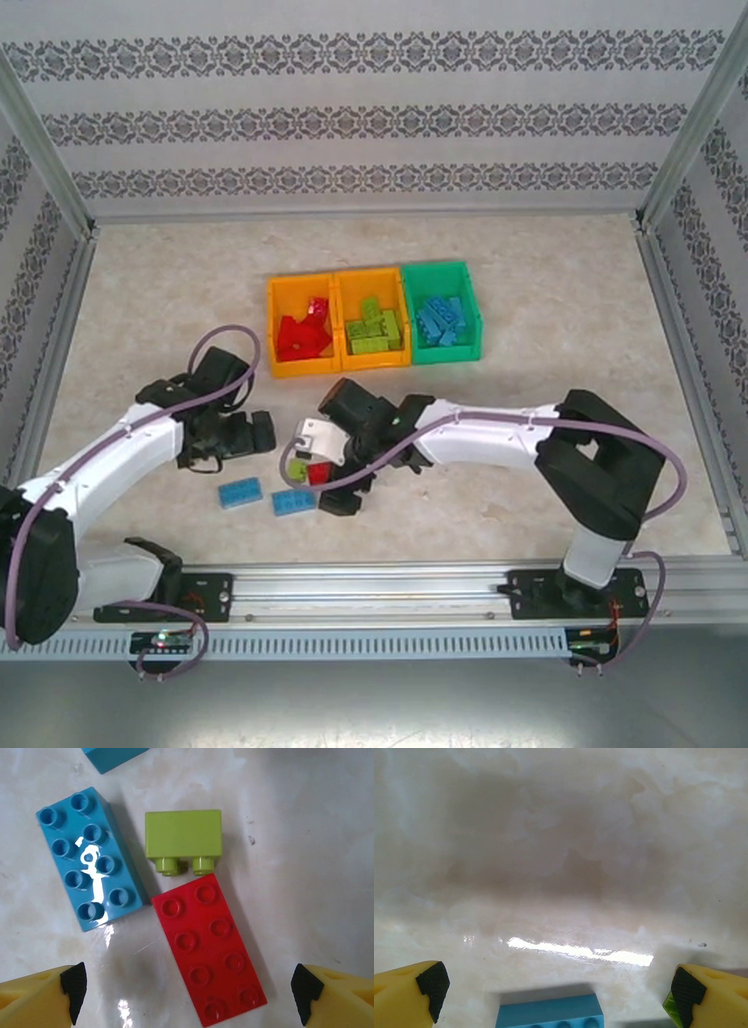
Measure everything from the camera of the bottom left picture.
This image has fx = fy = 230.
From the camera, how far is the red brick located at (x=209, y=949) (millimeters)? 103 mm
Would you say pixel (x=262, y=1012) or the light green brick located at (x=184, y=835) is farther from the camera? Pixel (x=262, y=1012)
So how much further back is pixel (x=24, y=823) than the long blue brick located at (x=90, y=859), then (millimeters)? 22 mm
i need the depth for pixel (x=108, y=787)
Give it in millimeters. 129 mm
